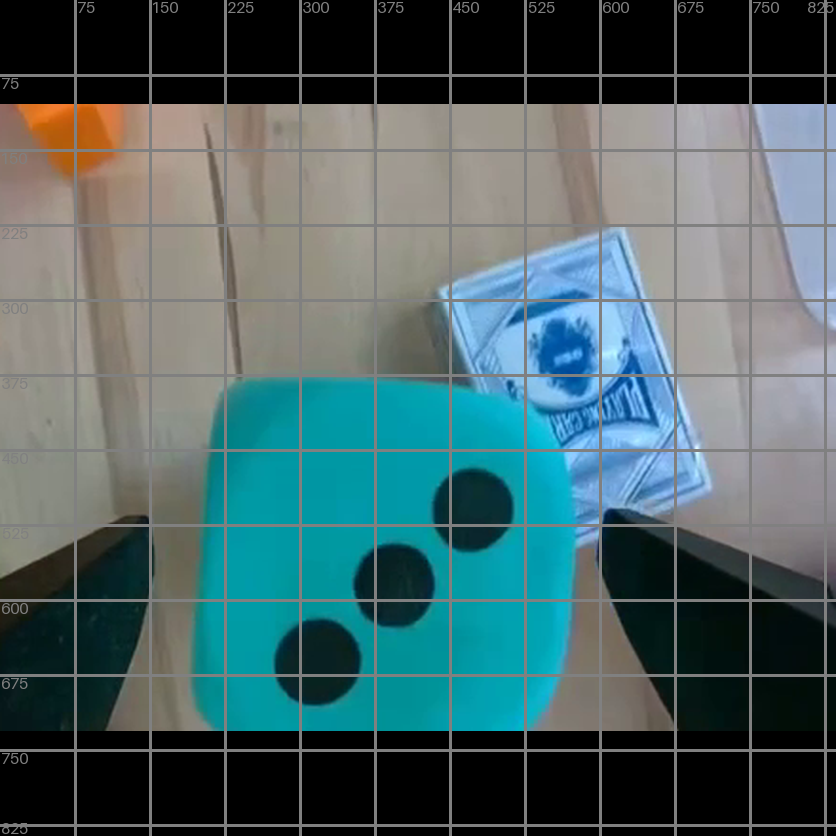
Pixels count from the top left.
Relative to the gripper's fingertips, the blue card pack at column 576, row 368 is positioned 7cm to the right, 1cm up and 10cm forward.
